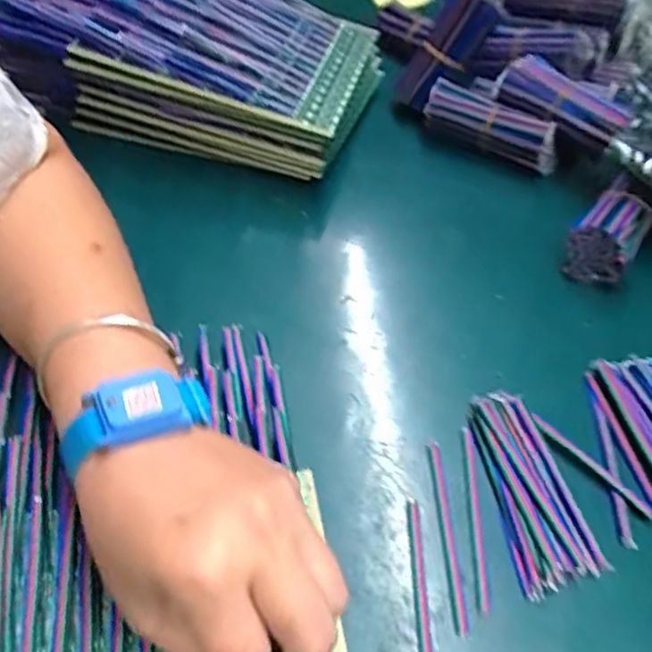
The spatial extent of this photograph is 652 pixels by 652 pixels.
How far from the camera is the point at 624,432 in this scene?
35.3 cm

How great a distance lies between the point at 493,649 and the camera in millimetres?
286

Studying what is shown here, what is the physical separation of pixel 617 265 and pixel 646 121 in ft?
0.402

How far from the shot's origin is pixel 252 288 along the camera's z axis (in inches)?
18.76

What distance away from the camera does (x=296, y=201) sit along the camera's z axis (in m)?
0.481

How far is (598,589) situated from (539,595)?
0.096ft

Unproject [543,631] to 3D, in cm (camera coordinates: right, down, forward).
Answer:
(9.7, 13.7, 29.0)

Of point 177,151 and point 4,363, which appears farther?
point 177,151

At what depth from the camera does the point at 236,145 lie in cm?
49.0

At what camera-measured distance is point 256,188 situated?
48.9 cm

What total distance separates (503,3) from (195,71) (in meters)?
0.272

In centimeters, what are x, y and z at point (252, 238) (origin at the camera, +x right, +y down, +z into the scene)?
(-5.4, -6.4, 47.5)

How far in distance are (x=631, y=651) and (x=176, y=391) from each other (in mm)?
231

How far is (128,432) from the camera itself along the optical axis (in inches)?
9.90

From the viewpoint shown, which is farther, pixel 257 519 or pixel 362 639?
pixel 362 639

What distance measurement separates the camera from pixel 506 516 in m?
0.319

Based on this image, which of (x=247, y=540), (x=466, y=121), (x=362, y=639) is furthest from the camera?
(x=466, y=121)

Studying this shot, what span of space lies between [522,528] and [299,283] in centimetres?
22.9

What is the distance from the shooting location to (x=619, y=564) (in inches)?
12.22

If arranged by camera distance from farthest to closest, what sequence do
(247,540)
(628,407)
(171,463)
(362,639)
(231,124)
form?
(231,124), (628,407), (362,639), (171,463), (247,540)

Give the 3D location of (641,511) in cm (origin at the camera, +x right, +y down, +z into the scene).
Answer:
(16.0, 9.4, 32.7)

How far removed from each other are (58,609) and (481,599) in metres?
0.191

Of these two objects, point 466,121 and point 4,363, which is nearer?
point 4,363
